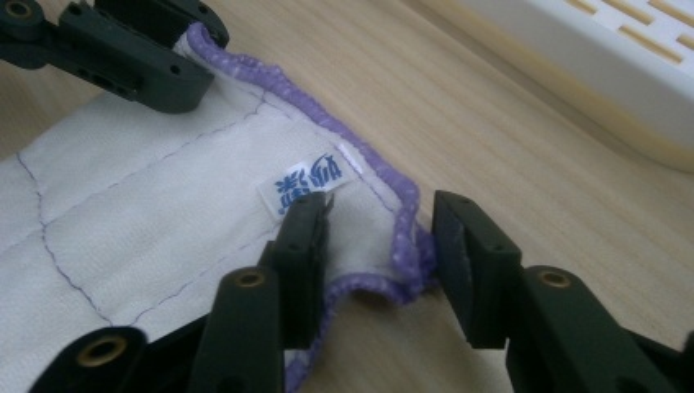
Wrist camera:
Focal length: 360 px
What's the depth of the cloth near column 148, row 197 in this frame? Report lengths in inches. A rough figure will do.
Close to 4 inches.
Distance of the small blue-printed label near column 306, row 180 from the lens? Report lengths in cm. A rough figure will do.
About 10 centimeters.
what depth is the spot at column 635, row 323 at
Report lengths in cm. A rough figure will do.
About 10 centimeters from the camera.
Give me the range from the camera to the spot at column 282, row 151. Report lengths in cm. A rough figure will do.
Roughly 10 centimeters from the viewpoint.
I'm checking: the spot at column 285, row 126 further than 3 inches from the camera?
Yes.
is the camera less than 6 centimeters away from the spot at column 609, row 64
No.
